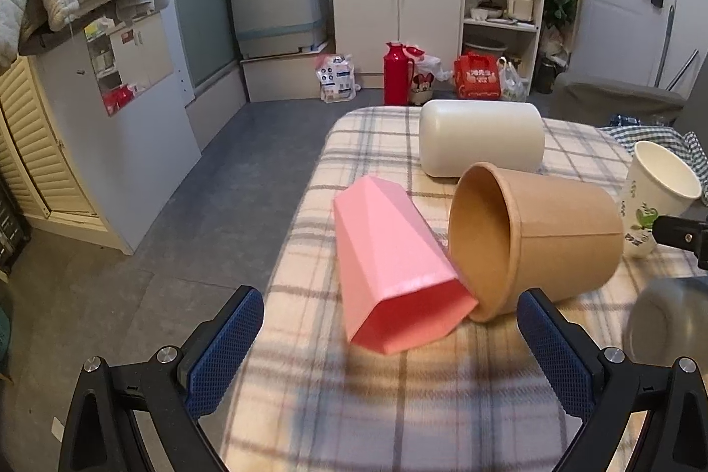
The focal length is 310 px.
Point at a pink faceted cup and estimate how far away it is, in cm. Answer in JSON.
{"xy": [396, 275], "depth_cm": 13.2}
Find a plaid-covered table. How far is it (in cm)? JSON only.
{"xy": [381, 435], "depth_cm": 12.5}
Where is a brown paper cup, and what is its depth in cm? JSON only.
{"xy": [536, 240], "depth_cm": 12.8}
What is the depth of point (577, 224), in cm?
13.6
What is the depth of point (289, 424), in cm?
12.6
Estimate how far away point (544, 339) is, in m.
0.082
